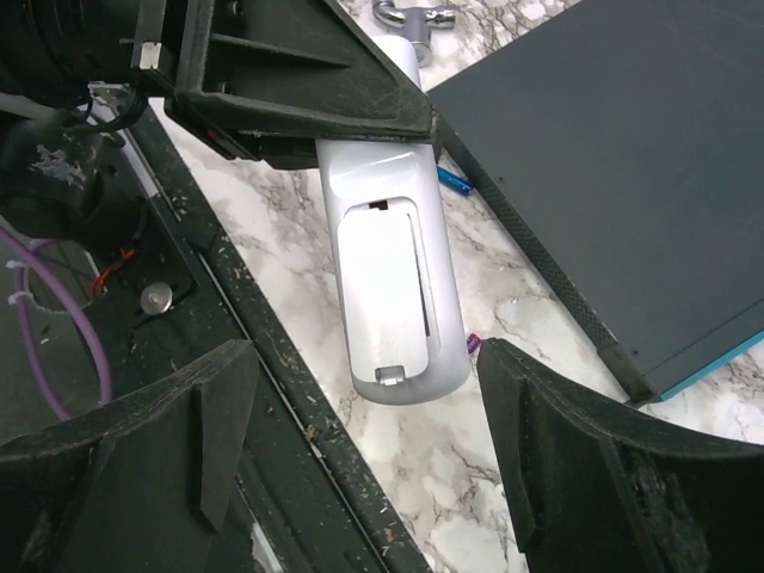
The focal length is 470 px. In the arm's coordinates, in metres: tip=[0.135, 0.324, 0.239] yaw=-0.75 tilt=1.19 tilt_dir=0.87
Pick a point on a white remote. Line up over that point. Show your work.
White remote: pixel (388, 276)
Going straight down, the gripper lands at: (371, 356)
Error right in the image ≈ 0.007 m
Error up in the image ≈ 0.028 m
Image right, in the arm's axes = (cos(yaw), sin(yaw)) = (cos(-0.75), sin(-0.75)) = (0.732, -0.682)
Image up, in the arm's axes = (-sin(yaw), cos(yaw)) = (0.682, 0.732)
Move = error right * image right + error up * image up = 0.007 * (0.732, -0.682) + 0.028 * (0.682, 0.732) = (0.024, 0.016) m
Goal = tip + move = (0.135, 0.324) + (0.024, 0.016) = (0.159, 0.340) m
Distance to move = sqrt(0.024^2 + 0.016^2) = 0.029 m
Lined up before the move (within 0.02 m)? 0.029 >= 0.02, so no
